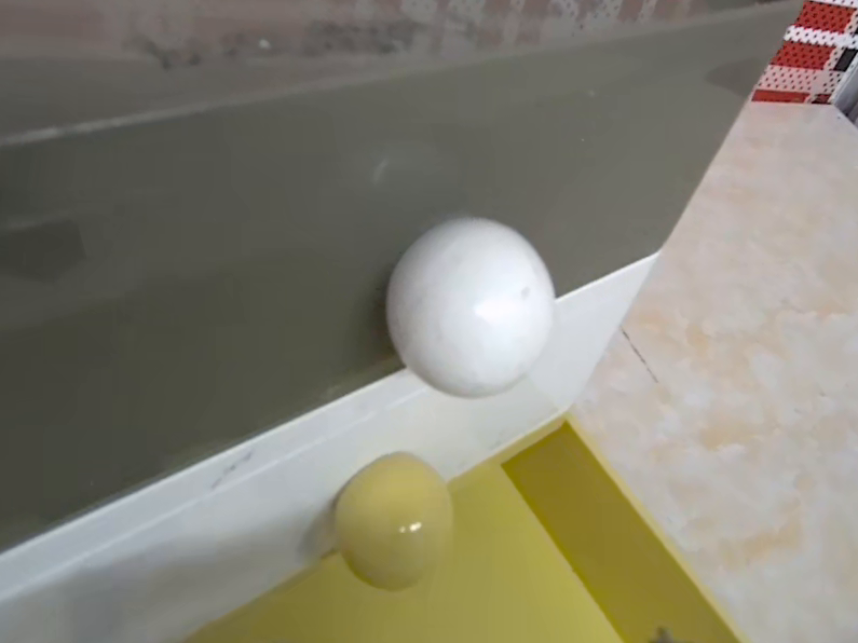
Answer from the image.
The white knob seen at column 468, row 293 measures 2.7 centimetres across.
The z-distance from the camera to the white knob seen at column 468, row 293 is 11.4 centimetres.
